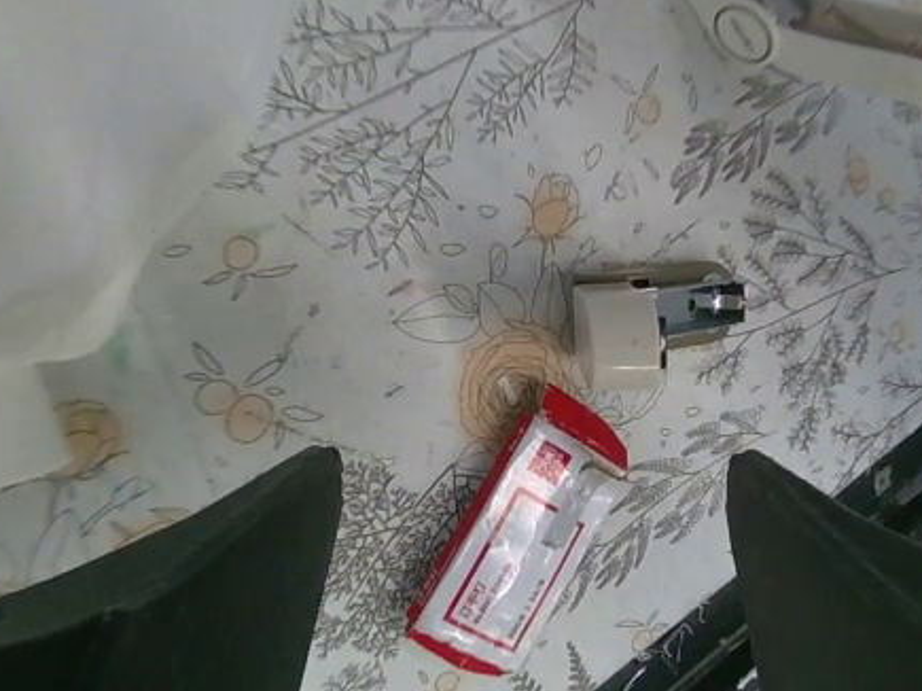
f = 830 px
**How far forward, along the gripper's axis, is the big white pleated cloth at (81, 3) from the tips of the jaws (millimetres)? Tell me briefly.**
Roughly 70 mm.

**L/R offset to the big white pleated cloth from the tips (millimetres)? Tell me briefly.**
From here, 85 mm to the left.

